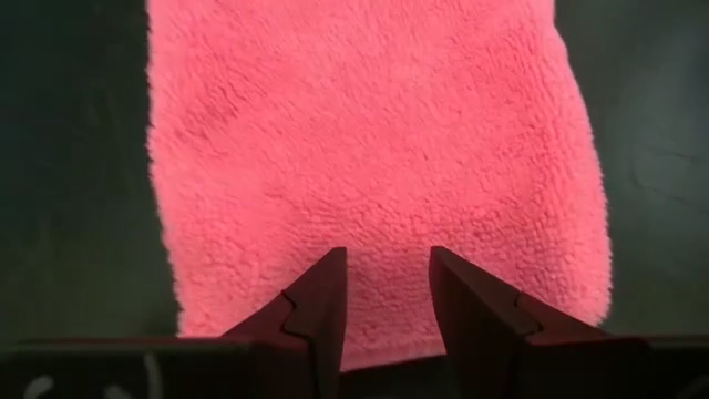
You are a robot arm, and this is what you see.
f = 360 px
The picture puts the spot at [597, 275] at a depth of 0.13 meters.
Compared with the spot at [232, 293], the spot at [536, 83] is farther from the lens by 0.02 meters.
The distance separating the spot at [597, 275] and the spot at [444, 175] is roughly 0.07 meters.
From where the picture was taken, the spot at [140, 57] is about 0.13 meters away.
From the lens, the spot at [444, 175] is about 0.12 meters away.
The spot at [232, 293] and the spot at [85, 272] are 0.05 meters apart.
